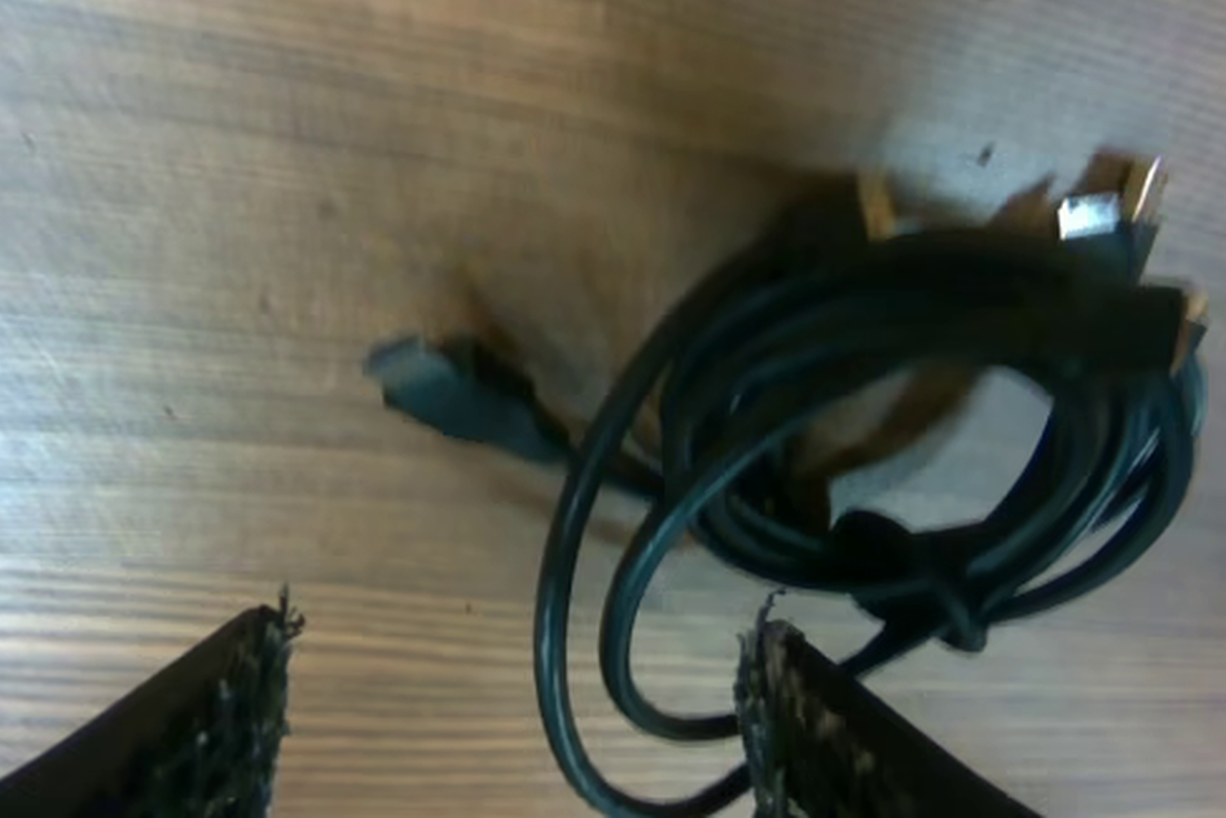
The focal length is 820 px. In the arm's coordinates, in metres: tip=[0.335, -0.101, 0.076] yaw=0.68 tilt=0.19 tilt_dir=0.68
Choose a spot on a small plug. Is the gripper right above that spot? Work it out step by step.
Small plug: pixel (454, 386)
Where the gripper would land: (449, 373)
Offset right in the picture ≈ 0.000 m
Offset up in the picture ≈ -0.003 m
Picture right, in the arm's axes = (cos(yaw), sin(yaw)) = (cos(0.68), sin(0.68)) = (0.778, 0.629)
Picture up, in the arm's axes = (-sin(yaw), cos(yaw)) = (-0.629, 0.778)
Move = offset right × picture right + offset up × picture up = 0.000 × (0.778, 0.629) + (-0.003) × (-0.629, 0.778) = (0.002, -0.002) m
Target = tip + move = (0.335, -0.101) + (0.002, -0.002) = (0.337, -0.103) m
Distance to move = √(0.002² + (-0.002)²) = 0.003 m
Lined up (within 0.02 m)? 0.003 < 0.02, so yes
